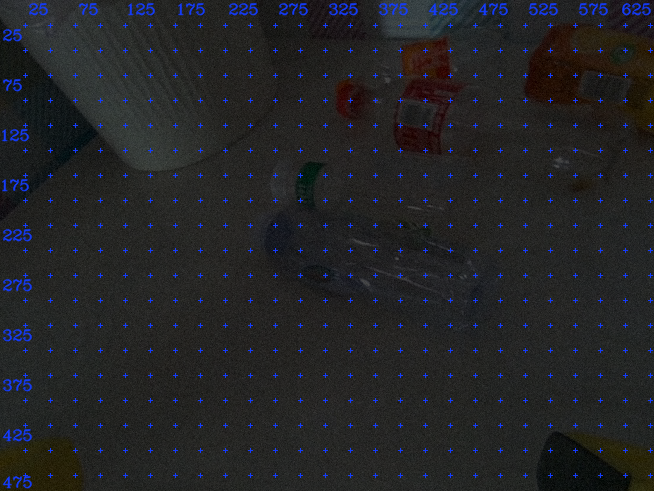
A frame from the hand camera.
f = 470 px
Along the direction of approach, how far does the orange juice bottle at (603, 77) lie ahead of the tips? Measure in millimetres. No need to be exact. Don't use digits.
Three hundred millimetres.

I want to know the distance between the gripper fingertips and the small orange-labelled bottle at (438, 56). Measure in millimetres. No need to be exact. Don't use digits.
Four hundred eleven millimetres.

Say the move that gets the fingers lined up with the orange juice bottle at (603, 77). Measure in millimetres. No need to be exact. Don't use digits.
Right: two hundred sixteen millimetres, then up: sixty millimetres.

